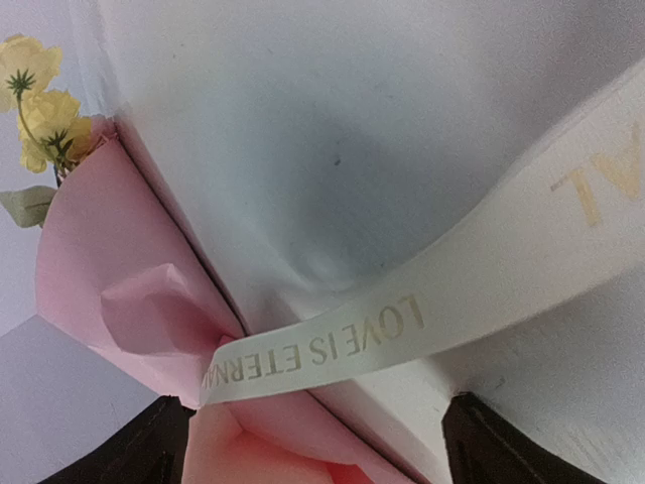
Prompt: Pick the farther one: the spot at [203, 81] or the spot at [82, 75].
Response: The spot at [82, 75]

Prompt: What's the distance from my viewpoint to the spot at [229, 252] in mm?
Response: Roughly 192 mm

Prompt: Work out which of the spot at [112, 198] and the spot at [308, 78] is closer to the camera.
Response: The spot at [308, 78]

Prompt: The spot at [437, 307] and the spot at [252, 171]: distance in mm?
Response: Roughly 80 mm

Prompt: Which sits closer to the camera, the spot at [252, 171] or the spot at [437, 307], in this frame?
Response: The spot at [437, 307]

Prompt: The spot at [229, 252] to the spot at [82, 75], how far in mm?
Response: Roughly 477 mm

